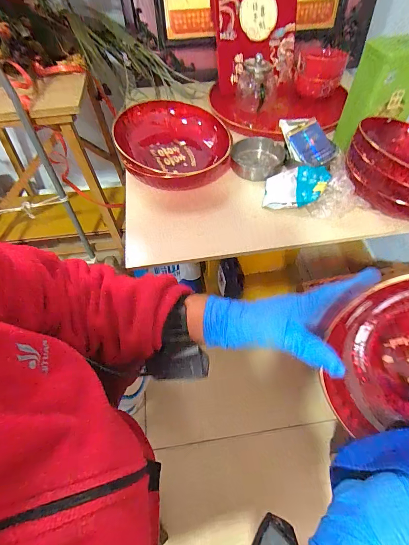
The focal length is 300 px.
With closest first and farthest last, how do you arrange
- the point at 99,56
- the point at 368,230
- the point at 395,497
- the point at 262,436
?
the point at 395,497 < the point at 368,230 < the point at 99,56 < the point at 262,436

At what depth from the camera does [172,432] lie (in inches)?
30.76

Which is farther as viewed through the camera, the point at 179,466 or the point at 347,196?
the point at 179,466

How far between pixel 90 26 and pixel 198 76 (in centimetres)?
26.3

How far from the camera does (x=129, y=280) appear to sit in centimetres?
36.9

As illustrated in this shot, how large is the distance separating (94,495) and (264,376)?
721 mm

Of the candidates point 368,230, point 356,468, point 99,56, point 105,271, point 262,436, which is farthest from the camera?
point 262,436

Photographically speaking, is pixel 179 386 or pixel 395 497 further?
pixel 179 386

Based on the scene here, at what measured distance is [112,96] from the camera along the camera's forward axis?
78.6 centimetres

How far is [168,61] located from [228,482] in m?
1.04

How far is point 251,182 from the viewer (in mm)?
535

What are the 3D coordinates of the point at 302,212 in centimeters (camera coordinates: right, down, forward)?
(16.2, -9.8, 49.0)

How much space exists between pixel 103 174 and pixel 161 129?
1.937ft

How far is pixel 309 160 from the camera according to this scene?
21.42 inches

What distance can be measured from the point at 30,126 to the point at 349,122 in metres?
0.64

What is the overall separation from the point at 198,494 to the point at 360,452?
1.851ft

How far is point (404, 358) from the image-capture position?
0.995ft

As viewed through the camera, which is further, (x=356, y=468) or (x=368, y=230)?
(x=368, y=230)

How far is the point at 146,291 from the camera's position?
1.169 ft

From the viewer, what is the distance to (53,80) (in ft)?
2.23

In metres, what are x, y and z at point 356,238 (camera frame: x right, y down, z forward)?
(0.240, -0.054, 0.469)

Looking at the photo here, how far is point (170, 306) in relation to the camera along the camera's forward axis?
13.64 inches

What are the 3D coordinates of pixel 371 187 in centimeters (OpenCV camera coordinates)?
(25.5, -13.1, 45.4)
